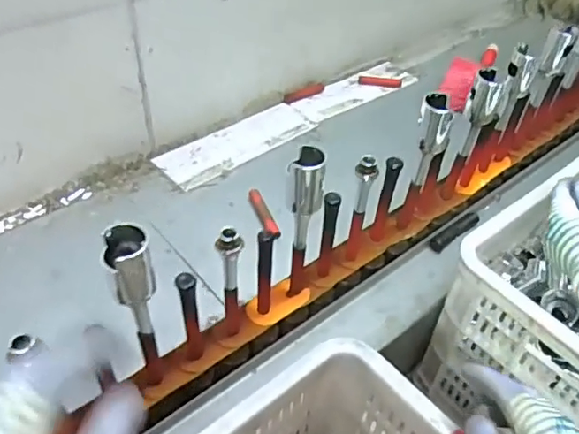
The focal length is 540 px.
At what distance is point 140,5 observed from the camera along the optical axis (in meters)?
0.762

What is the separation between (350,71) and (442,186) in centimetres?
42.8

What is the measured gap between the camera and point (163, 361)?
637 mm

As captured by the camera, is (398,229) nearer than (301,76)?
Yes

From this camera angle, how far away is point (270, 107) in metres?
1.050

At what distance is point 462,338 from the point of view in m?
0.710

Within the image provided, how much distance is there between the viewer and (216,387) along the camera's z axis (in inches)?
25.42

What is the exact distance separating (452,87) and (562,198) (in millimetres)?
529

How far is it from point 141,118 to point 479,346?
0.609 m

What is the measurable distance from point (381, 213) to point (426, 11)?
2.261 ft

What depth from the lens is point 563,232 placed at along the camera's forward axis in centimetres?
59.3

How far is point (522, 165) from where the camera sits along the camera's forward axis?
3.285 feet

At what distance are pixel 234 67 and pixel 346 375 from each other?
0.581 meters

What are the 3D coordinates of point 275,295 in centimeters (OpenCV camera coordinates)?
(-1.8, 10.2, 70.6)

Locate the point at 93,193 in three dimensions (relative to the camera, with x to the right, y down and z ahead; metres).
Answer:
(-0.311, -0.038, 0.875)

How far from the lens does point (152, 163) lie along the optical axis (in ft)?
3.047

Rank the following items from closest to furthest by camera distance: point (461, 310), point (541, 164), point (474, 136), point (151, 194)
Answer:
1. point (461, 310)
2. point (474, 136)
3. point (151, 194)
4. point (541, 164)

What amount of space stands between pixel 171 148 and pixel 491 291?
1.912 ft

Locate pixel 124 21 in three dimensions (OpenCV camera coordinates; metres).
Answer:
(-0.228, -0.270, 0.760)

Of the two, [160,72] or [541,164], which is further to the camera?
[541,164]

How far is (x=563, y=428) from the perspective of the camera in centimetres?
38.6

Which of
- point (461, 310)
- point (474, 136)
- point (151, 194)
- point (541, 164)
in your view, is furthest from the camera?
point (541, 164)
